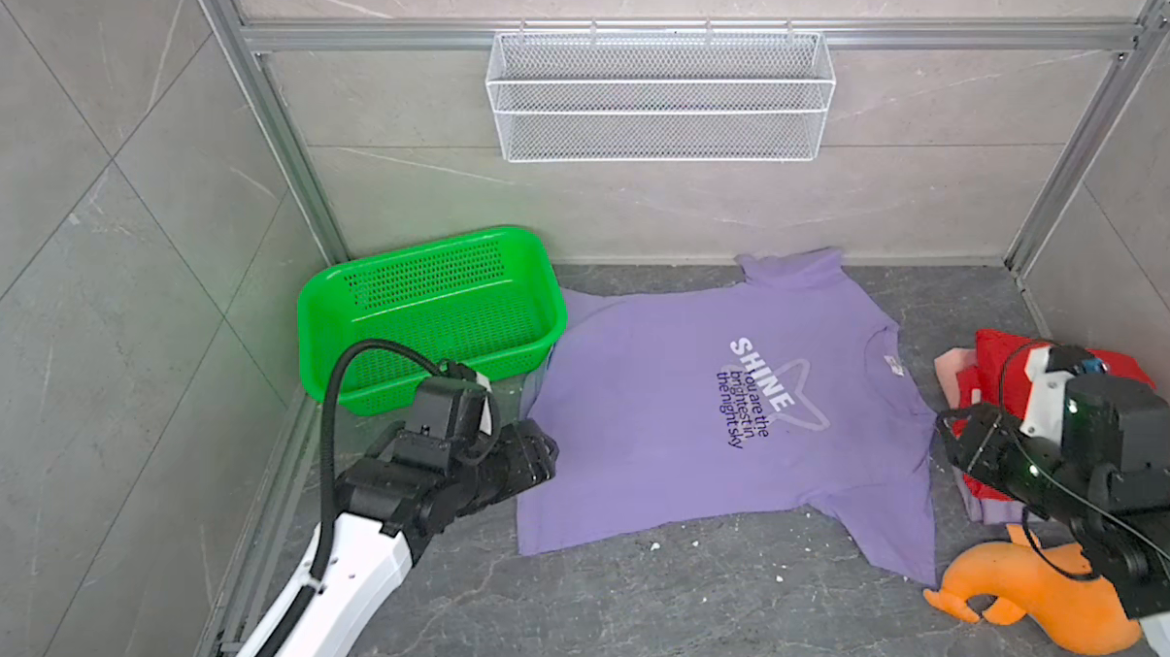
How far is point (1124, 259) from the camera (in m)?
1.01
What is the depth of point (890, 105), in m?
1.03
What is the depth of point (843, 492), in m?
0.94
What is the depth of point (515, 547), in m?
0.90
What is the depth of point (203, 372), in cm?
88.2
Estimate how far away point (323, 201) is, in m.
1.15
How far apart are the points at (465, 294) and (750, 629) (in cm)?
68.5
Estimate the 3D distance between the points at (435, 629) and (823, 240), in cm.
84.1
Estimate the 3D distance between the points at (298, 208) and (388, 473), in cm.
73.2
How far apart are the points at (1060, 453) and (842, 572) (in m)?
0.40
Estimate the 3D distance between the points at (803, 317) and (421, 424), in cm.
73.4
